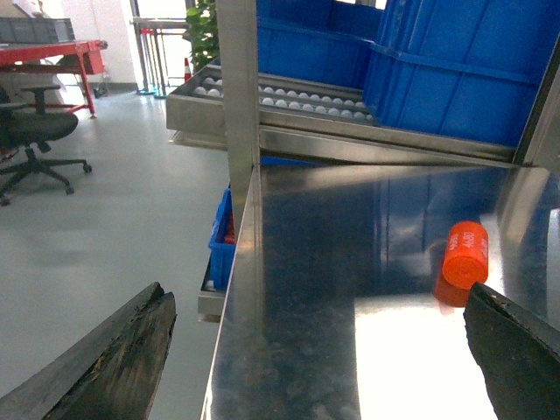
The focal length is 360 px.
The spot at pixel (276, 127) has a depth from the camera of 29.1 inches.
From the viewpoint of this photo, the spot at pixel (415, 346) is 13.3 inches away.
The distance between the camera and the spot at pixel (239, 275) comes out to 16.9 inches.
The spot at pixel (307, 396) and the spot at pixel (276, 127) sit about 22.2 inches from each other.
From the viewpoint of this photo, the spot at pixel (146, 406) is 3.5 inches away.
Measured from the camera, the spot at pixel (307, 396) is 11.4 inches away.
